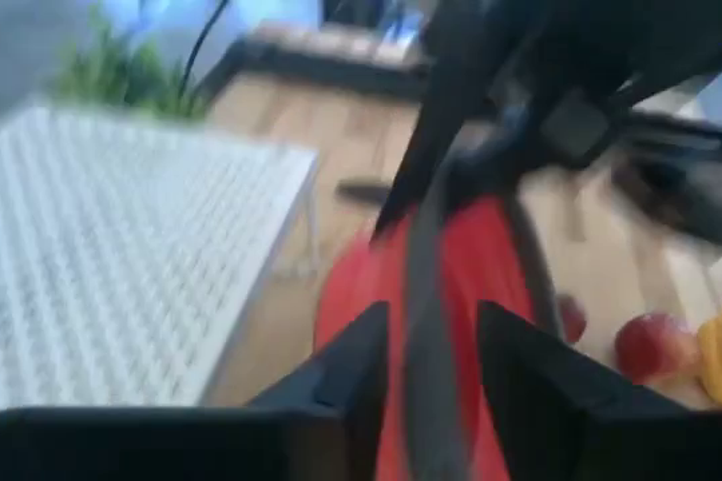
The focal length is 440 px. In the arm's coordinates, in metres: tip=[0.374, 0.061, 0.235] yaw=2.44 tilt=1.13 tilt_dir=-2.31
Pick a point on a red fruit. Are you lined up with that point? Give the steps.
Red fruit: pixel (657, 349)
Spot straight below the gripper: (430, 360)
Offset right in the image ≈ 0.206 m
Offset up in the image ≈ 0.116 m
Image right, in the arm's axes = (cos(yaw), sin(yaw)) = (cos(2.44), sin(2.44)) = (-0.764, 0.645)
Image up, in the arm's axes = (-sin(yaw), cos(yaw)) = (-0.645, -0.764)
Move = offset right * image right + offset up * image up = 0.206 * (-0.764, 0.645) + 0.116 * (-0.645, -0.764) = (-0.232, 0.044) m
Goal = tip + move = (0.374, 0.061) + (-0.232, 0.044) = (0.142, 0.105) m
Length of the move = sqrt((-0.232)^2 + 0.044^2) = 0.236 m
Lined up (within 0.02 m)? 0.236 >= 0.02, so no
